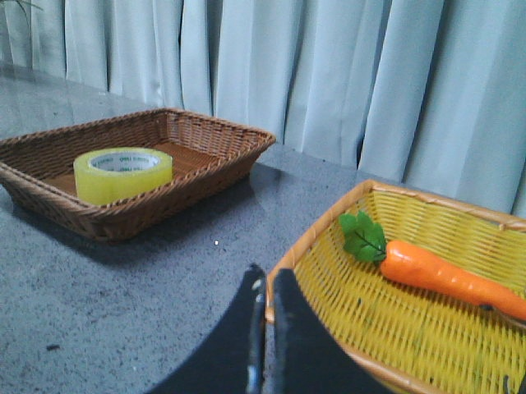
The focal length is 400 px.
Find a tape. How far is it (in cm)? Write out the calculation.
Position in the image: (112, 174)
Edge pixels: (75, 181), (171, 167)
Size in the image = sqrt((171 - 75)^2 + (181 - 167)^2) = 97 px
Physical size: about 10.6 cm
Distance = focal length * physical size / size in the image = 400 * 10.6 / 97 = 43.7 cm
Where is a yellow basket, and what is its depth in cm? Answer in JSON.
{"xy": [424, 341], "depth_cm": 33.9}
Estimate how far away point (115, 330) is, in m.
0.325
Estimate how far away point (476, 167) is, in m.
0.599
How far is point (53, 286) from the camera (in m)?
0.365
